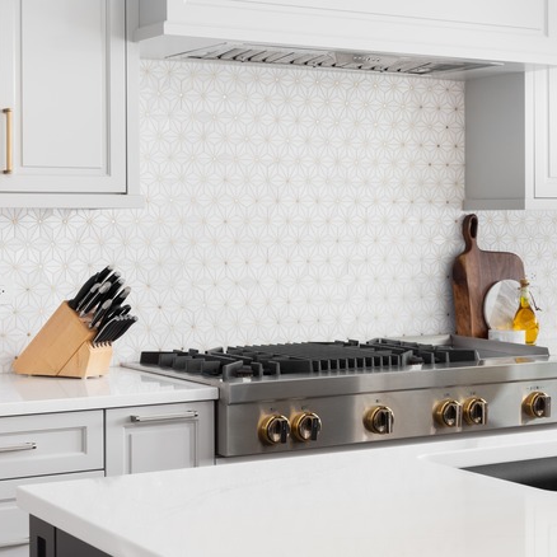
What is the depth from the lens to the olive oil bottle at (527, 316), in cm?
427.7
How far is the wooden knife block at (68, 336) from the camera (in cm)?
345.7
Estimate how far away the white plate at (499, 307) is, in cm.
438.7
